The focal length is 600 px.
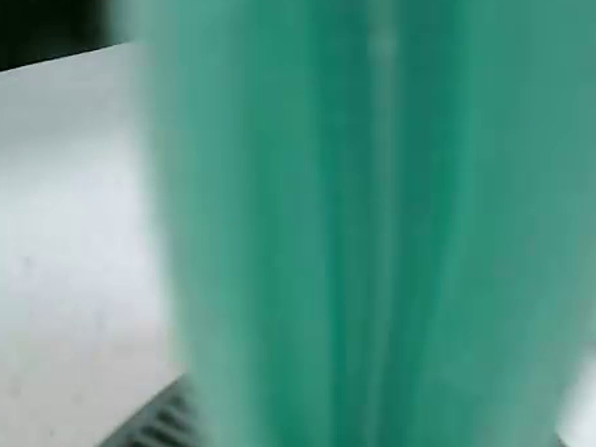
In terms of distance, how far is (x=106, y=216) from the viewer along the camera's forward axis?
12.37 inches

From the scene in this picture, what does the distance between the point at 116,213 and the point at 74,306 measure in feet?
0.186

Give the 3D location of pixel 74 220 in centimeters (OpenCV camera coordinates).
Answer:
(-11.6, -0.2, 31.6)

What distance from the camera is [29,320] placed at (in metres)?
0.276

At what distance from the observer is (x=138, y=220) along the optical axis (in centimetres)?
30.9

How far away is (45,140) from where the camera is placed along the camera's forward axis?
36.5 centimetres

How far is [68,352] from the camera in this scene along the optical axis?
0.261 m

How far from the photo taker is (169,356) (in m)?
0.251

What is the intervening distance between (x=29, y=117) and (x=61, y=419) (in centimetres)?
21.7

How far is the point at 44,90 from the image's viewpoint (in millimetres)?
400

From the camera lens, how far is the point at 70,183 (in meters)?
0.336

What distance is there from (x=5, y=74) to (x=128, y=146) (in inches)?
5.29

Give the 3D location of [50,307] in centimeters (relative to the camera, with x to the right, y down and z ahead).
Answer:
(-11.3, 3.8, 28.0)

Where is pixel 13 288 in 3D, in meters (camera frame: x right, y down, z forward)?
(-0.134, 0.031, 0.291)

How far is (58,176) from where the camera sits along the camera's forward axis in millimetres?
342
